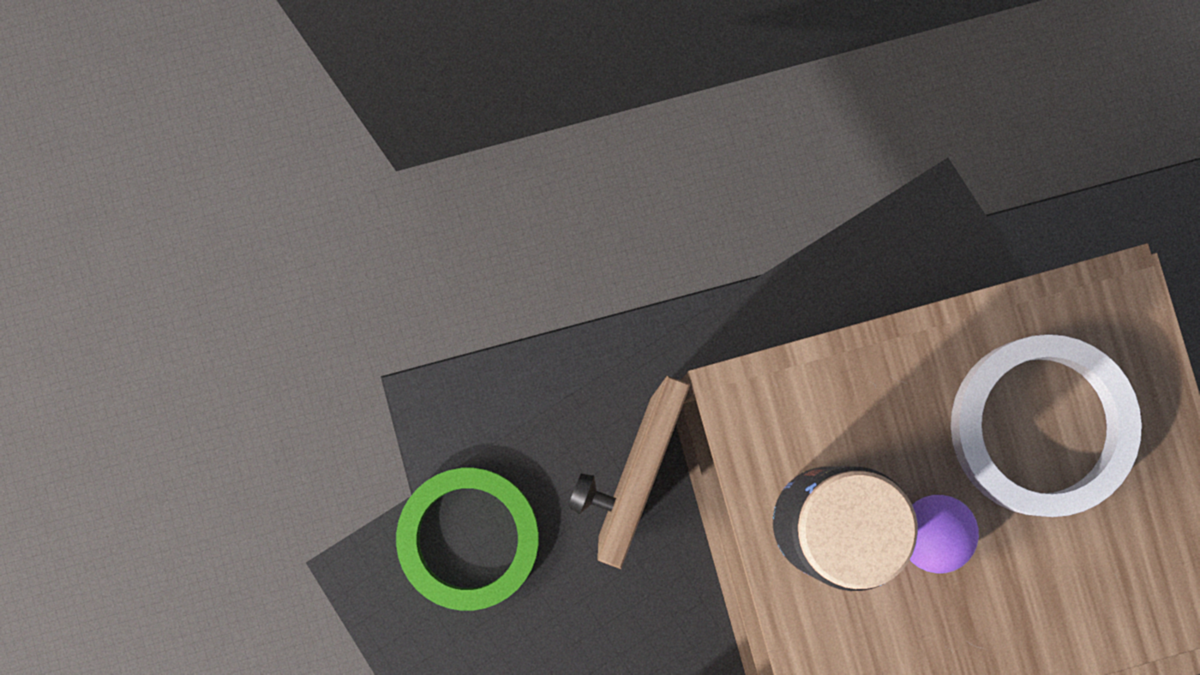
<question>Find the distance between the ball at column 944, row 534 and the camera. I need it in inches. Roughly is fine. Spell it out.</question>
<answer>thirty-eight inches</answer>
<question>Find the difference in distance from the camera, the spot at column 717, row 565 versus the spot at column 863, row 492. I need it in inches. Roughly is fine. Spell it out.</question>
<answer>eighteen inches</answer>
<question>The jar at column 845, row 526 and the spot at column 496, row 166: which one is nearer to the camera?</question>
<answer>the jar at column 845, row 526</answer>
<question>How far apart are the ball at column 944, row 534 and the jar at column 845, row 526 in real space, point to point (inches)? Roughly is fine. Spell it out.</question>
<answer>four inches</answer>
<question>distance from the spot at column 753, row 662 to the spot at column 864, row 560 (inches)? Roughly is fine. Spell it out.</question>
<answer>nineteen inches</answer>
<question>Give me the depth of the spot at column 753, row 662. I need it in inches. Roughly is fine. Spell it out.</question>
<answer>fifty-three inches</answer>
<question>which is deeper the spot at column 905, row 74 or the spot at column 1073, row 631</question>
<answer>the spot at column 905, row 74</answer>
